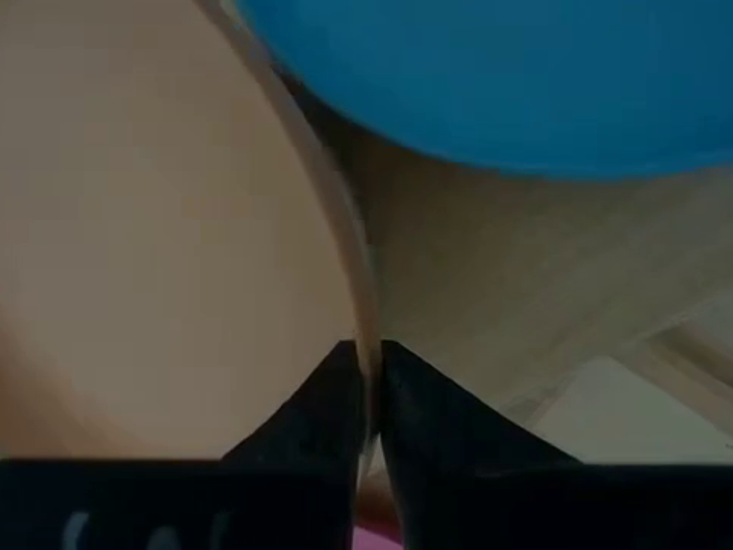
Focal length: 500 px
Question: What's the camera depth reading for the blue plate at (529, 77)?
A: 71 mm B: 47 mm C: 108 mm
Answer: C

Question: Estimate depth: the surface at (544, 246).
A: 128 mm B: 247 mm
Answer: A

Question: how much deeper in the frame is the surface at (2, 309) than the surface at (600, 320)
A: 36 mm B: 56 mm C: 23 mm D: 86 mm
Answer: B

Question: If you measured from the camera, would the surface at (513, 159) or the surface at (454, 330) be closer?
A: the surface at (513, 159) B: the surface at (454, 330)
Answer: A

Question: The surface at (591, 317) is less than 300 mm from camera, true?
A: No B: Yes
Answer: B

